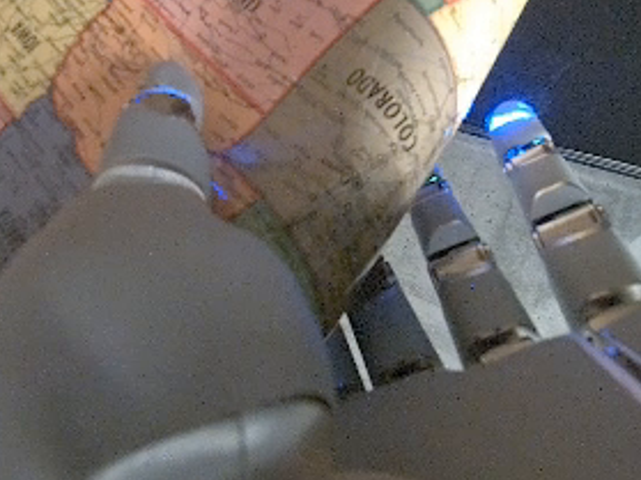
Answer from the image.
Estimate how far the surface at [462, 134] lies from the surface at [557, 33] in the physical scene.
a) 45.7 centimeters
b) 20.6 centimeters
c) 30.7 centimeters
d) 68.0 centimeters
c
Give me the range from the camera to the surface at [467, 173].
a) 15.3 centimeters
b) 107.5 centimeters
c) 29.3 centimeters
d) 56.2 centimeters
b
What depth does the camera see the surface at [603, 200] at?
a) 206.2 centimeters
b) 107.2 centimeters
b
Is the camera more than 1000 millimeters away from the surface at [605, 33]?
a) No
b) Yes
a
